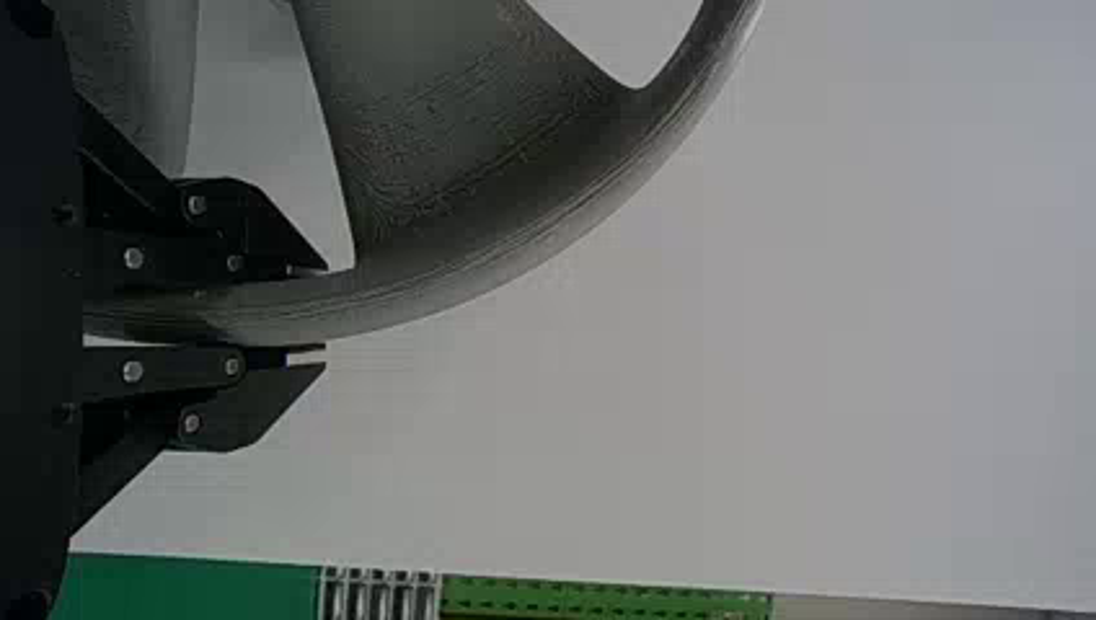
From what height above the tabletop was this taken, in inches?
It's 11.5 inches up.
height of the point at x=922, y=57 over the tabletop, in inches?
It's 0.0 inches up.
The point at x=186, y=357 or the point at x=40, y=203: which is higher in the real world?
The point at x=40, y=203 is higher.
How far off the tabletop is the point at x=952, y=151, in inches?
It's 0.0 inches up.
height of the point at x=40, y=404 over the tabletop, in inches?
Its height is 8.5 inches.
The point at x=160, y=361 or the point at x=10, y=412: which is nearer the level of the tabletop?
The point at x=160, y=361 is lower.
